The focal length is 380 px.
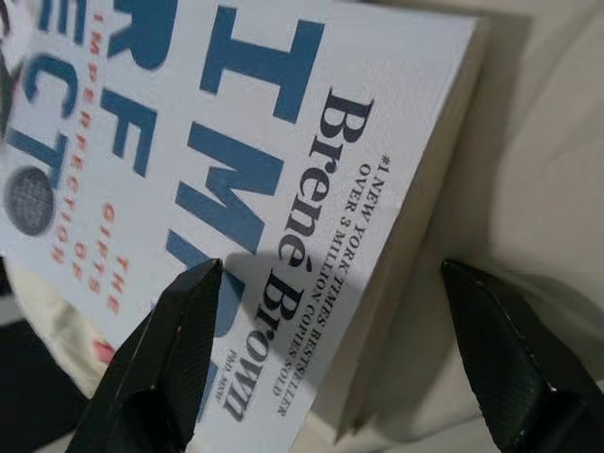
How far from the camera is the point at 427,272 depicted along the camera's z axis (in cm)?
10.3

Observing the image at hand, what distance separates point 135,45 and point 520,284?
5.06 inches

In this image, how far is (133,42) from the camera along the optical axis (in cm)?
11.9

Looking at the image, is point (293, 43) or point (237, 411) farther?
point (237, 411)

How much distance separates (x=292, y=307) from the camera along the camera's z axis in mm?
101

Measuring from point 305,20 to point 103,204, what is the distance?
0.09 m

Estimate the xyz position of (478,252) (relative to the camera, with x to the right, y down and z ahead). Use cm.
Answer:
(4.3, 0.6, 9.6)

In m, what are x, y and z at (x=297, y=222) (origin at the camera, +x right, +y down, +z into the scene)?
(-0.002, -0.001, 0.096)

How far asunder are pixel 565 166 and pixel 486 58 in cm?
2.9

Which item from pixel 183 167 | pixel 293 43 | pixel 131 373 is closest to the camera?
pixel 131 373

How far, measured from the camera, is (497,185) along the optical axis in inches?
3.69

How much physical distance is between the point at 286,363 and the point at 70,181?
0.11 meters

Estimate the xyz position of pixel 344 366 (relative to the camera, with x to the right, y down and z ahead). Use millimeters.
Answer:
(11, 37, 105)

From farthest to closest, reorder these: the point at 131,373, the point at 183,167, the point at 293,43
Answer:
1. the point at 183,167
2. the point at 293,43
3. the point at 131,373

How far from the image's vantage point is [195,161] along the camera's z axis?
0.11 m

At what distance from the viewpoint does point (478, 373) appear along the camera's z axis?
0.289ft

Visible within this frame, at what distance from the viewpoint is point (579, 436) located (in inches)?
2.65

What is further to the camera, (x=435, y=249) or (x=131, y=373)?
(x=435, y=249)

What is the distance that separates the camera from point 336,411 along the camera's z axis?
0.361ft

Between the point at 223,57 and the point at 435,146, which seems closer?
the point at 435,146

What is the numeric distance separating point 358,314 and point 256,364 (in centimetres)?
3.6

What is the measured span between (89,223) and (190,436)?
9.3cm

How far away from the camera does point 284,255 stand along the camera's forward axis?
100mm
